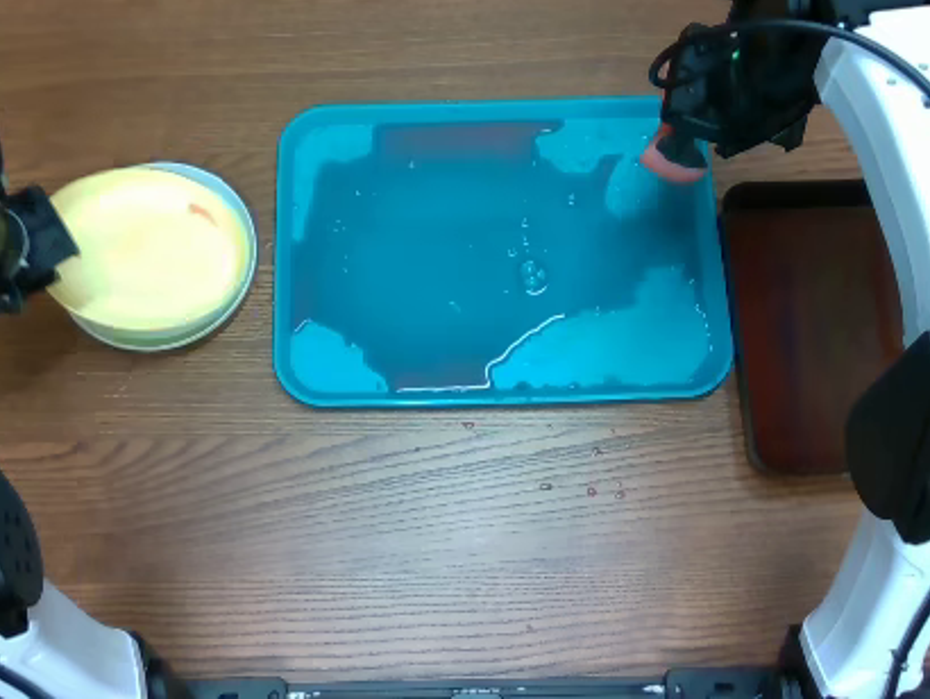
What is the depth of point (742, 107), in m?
0.70
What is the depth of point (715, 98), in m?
0.72
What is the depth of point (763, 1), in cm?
59.4
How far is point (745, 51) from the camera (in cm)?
67.3
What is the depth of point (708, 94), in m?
0.72
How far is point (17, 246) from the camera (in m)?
0.75
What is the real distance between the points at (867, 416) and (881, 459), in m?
0.02
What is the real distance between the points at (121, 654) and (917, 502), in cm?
48.2
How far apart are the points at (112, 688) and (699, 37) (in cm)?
58.2
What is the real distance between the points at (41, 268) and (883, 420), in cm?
58.7
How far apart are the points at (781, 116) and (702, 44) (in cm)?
7.6
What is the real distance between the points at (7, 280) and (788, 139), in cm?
57.5
